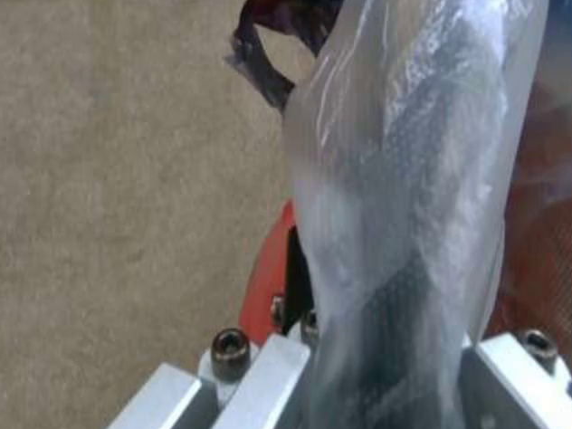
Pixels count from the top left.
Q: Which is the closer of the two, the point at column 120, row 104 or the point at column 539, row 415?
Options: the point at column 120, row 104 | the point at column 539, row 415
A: the point at column 539, row 415
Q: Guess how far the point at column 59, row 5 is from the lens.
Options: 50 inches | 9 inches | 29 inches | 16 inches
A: 29 inches
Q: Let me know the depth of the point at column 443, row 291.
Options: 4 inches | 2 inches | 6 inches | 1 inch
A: 4 inches
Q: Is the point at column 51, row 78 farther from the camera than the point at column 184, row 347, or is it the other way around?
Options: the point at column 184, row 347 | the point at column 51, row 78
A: the point at column 51, row 78
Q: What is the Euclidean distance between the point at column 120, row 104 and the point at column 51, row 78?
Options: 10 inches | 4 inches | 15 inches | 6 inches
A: 4 inches
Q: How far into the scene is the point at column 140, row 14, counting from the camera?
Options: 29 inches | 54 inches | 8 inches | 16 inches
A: 29 inches
